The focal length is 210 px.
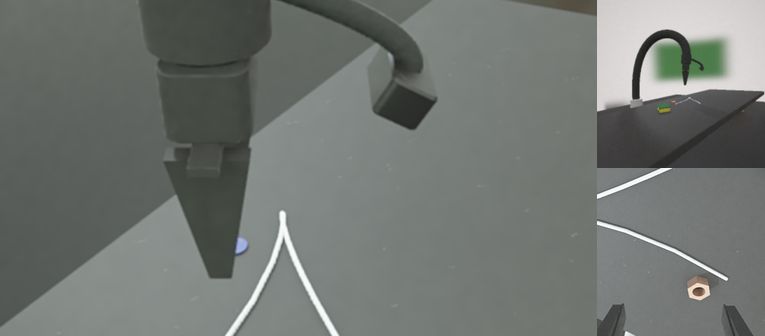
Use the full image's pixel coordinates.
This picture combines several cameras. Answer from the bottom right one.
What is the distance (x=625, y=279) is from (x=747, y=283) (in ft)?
0.514

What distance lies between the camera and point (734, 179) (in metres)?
0.200

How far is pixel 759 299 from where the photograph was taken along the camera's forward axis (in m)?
0.289

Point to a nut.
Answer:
(699, 291)

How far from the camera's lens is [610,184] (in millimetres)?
199

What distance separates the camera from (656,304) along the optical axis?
0.291 metres

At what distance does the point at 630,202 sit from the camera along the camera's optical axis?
209mm

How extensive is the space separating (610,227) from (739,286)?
0.176 m

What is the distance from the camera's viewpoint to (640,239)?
0.765 ft

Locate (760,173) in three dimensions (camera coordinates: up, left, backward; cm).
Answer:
(7.3, -7.4, -19.8)

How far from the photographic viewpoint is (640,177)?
193 millimetres

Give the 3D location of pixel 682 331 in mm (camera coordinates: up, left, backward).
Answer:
(-123, -2, -324)

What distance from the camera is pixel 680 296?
0.283 meters

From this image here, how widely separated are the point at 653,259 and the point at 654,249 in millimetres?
13
